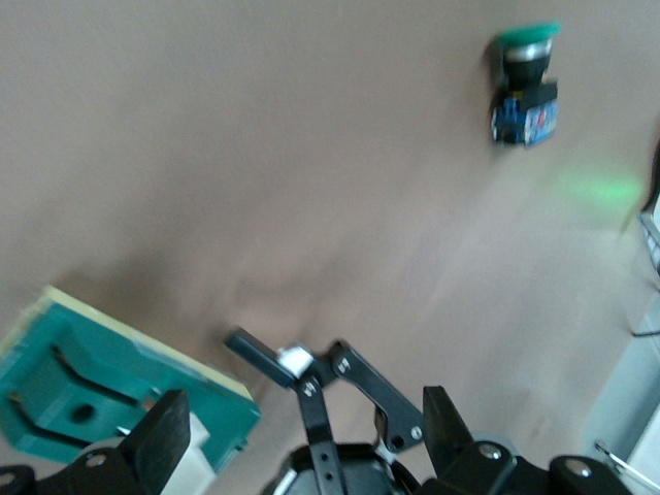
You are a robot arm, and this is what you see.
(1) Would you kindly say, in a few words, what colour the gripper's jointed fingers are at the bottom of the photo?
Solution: Mostly black
(2) Tell me if the point at [65, 453] is beyond 8 centimetres from the camera. (yes/no)
Solution: yes
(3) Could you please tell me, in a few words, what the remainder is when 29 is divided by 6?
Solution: The remainder is 5
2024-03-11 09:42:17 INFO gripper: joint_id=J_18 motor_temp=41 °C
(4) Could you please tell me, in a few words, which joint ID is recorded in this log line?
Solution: J_18
(5) Check whether the distance from the camera to the point at [573, 15] is below 13 centimetres. (yes/no)
Solution: no
(6) Next, the distance between the green-capped button seen at [527, 88] and the point at [599, 182]. Give it in centimeters.
Solution: approximately 20.2 centimetres
(7) Please tell me the depth of the green-capped button seen at [527, 88] as seen from the camera. Give it in centimeters.
Solution: approximately 26.8 centimetres
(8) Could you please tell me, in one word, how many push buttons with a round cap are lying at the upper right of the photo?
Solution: One
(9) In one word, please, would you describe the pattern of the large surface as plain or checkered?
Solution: Plain
